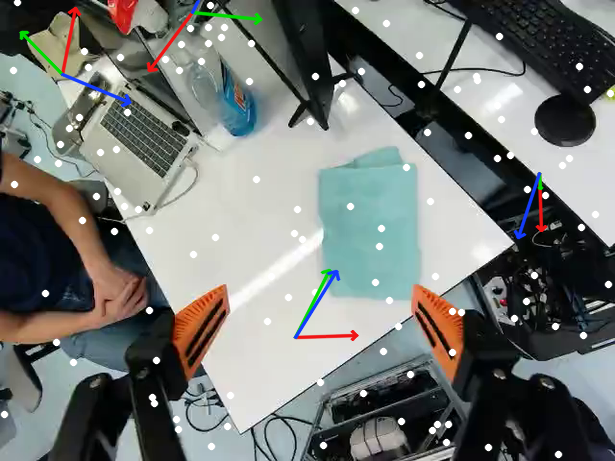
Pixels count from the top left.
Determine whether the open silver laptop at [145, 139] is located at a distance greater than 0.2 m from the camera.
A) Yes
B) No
A

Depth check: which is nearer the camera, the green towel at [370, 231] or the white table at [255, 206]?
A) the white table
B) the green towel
B

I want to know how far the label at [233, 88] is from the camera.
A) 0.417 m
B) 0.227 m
A

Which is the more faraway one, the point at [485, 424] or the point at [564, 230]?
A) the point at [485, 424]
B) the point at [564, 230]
B

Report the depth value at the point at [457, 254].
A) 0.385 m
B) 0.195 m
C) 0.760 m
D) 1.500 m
A

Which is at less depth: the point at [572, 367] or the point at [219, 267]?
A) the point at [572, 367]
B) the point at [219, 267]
B

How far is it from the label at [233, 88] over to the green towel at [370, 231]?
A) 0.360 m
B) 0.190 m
A

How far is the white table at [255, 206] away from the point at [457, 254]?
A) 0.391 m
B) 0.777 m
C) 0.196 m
A

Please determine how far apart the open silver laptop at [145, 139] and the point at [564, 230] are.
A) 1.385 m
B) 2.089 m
A

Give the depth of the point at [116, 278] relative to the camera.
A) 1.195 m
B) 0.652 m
B

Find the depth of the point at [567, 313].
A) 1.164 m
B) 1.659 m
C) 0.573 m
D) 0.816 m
D

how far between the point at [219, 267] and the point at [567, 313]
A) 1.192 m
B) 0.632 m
A

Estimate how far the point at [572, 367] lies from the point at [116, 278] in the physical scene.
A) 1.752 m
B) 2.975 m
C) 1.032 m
A

